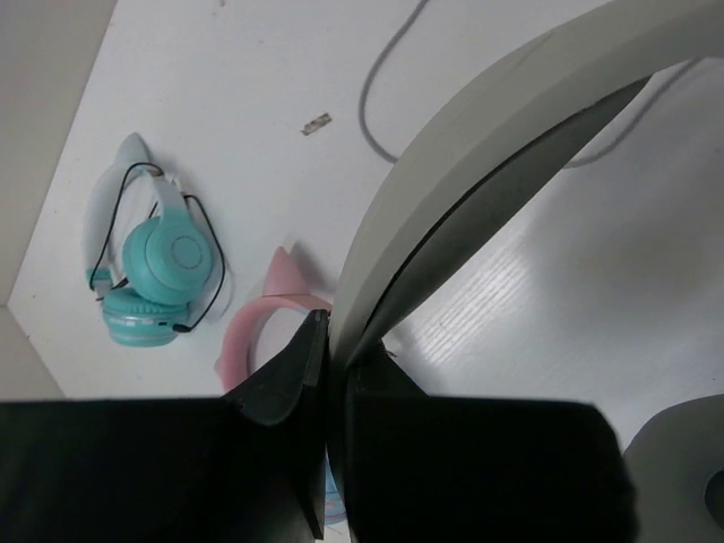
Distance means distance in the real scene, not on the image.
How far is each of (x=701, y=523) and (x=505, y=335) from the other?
19.0 centimetres

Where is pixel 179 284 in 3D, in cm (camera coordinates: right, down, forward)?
(-17.3, 0.8, 42.0)

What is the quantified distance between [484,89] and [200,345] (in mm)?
466

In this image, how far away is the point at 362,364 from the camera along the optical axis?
97mm

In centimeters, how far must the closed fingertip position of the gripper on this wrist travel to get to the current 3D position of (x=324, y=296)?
26.0

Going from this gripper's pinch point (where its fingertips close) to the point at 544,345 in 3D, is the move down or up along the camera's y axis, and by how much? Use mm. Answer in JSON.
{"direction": "down", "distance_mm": 34}

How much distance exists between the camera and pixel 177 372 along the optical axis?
516 mm

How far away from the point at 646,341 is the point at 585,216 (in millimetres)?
92

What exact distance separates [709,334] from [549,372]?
100 mm

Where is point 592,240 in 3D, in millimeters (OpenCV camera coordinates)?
(157, -24, 301)

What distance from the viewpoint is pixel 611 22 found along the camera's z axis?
76 millimetres

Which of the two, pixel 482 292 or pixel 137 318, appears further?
pixel 137 318

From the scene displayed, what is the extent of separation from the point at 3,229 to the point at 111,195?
0.211m

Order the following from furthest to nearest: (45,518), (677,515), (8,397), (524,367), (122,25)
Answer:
(8,397) > (122,25) > (524,367) > (677,515) > (45,518)

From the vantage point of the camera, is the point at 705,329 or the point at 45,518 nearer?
the point at 45,518

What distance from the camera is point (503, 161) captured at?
0.079m

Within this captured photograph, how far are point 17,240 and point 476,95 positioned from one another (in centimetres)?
73.6

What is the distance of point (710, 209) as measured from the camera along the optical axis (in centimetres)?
26.9

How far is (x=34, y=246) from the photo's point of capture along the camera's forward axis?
0.629 metres

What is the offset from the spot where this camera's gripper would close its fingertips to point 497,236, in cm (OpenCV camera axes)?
(10.7, -4.5, 18.1)

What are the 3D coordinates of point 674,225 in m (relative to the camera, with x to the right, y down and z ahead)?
(0.198, -0.032, 0.278)

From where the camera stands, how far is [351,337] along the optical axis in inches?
3.86

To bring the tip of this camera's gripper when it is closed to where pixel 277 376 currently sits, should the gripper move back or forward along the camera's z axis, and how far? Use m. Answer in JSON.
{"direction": "back", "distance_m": 0.058}

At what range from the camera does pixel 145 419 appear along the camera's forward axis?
0.110 feet

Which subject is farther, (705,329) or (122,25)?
(122,25)

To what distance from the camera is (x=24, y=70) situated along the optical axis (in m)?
0.480

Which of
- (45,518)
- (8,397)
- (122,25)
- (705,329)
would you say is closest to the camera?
(45,518)
